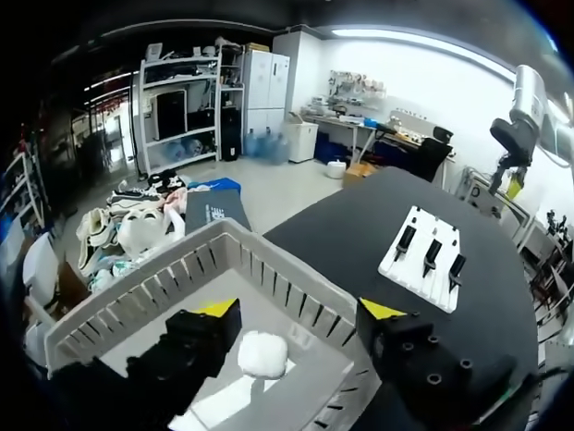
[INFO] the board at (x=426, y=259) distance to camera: 26.9 centimeters
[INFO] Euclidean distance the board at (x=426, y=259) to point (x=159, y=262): 39.8 centimeters
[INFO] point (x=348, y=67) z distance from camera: 271.0 centimeters
